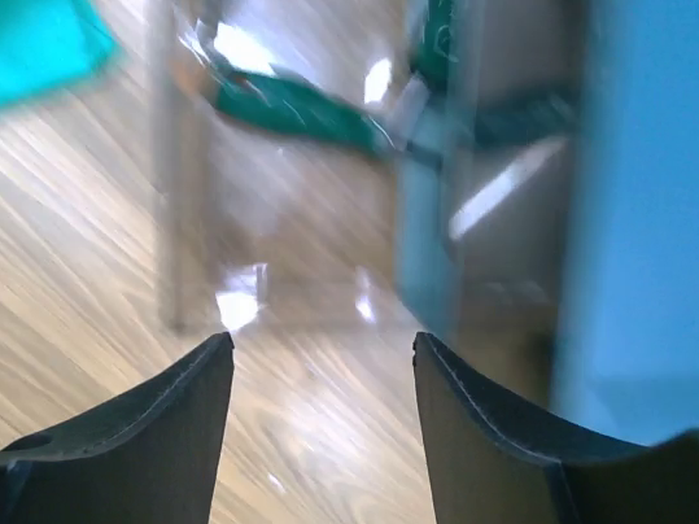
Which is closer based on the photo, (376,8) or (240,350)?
(376,8)

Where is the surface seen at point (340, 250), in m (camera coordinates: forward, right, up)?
(0.260, -0.005, 0.005)

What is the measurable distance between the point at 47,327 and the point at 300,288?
0.126 meters

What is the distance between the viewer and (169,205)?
0.245 metres

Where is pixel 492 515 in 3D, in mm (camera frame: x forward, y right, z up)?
(71, 20, -36)

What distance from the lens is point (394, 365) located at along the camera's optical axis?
275 mm

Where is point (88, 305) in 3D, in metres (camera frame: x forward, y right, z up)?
(0.248, -0.129, -0.021)

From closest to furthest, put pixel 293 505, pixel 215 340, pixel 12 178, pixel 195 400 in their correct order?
pixel 195 400 → pixel 215 340 → pixel 12 178 → pixel 293 505

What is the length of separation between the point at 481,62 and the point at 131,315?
0.690ft

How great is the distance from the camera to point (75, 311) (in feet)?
0.811

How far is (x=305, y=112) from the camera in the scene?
220mm

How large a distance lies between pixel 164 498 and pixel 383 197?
0.630 ft

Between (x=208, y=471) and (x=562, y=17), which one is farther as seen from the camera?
(x=562, y=17)

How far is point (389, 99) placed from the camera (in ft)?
0.819

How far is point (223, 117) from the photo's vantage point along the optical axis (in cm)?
24.1

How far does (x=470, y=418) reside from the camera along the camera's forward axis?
84 millimetres

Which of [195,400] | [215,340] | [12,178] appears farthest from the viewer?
[12,178]

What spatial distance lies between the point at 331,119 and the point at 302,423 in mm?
159

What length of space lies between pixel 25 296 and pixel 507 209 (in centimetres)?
24.2

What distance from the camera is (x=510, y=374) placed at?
0.932 feet

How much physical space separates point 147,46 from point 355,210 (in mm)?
122

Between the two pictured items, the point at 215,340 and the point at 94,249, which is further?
the point at 94,249

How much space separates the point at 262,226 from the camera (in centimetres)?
25.3
